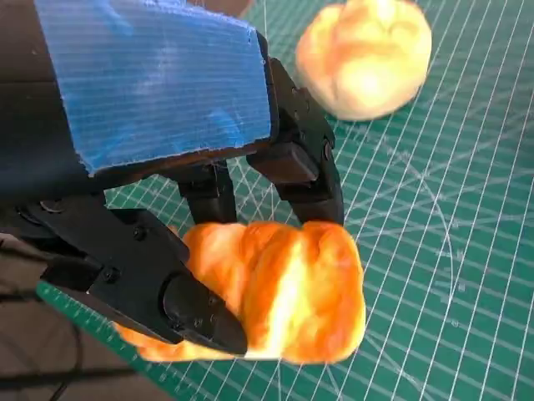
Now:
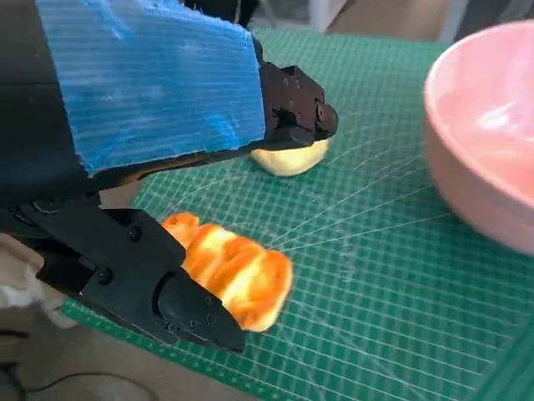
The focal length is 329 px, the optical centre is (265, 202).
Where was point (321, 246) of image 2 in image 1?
[405, 237]
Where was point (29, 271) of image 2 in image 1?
hidden
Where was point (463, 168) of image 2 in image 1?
out of view
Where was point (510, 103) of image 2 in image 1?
out of view
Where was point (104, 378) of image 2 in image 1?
hidden
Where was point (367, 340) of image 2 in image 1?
out of view
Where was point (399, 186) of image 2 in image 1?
out of view
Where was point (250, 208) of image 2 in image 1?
hidden
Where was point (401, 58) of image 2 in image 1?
out of view
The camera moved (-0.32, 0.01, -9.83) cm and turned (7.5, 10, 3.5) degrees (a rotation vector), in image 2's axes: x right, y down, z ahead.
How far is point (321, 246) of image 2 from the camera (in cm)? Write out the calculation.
Same point in image 1: (405, 237)
Lens distortion: small
Corrected for the turn = (405, 237) rotated by (-7.5, -10, -3.5) degrees = (346, 272)
Disparity in y = 272 - 246 = 26 px
Pixels from centre = 272 - 202 = 70 px
Depth = (focal length * move down - pixels from centre * move ahead) / disparity = (329 * 0.01 - 70 * (-9.83)) / 26 = (3.29 - (-688.1)) / 26 = 691.39 / 26 = 26.6 cm
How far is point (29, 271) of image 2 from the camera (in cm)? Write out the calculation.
Same point in image 1: hidden, so can't triangulate
Estimated depth ~ 73.6 cm
